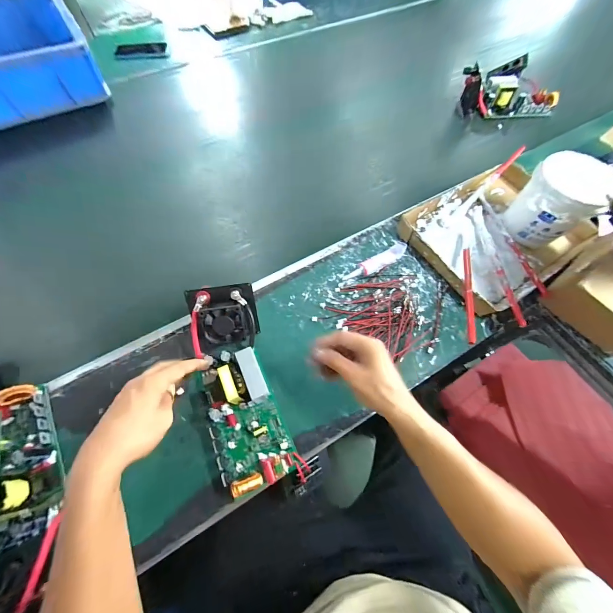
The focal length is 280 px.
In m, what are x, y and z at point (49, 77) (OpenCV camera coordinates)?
(-0.600, -0.536, 0.644)

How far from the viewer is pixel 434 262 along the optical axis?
502 mm

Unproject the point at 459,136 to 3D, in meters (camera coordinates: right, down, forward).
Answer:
(0.437, -0.486, 0.789)

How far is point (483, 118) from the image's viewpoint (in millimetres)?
779

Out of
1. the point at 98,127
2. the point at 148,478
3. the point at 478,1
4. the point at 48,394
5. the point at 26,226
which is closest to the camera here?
the point at 148,478

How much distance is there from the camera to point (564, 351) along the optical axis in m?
0.485

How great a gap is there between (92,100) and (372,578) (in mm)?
1186

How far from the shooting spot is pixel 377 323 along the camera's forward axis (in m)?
0.461

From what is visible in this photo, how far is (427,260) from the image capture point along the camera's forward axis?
20.33 inches

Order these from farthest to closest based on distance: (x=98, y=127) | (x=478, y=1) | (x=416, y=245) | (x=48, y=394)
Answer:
1. (x=478, y=1)
2. (x=98, y=127)
3. (x=416, y=245)
4. (x=48, y=394)

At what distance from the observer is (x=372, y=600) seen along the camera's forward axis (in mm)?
360

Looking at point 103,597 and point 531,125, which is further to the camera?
point 531,125

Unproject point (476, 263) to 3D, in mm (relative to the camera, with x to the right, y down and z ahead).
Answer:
(333, -85, 539)

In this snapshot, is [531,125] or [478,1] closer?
[531,125]

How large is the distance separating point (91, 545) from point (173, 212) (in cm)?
86.5

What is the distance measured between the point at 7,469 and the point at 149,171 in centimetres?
78.6

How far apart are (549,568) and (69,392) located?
0.627 metres

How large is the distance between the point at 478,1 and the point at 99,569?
97.26 inches

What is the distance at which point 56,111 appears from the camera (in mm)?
692

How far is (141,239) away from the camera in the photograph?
0.819 m

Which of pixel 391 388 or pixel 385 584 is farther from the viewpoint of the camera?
pixel 385 584

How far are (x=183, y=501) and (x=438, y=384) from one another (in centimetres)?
101.6

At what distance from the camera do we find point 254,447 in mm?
381
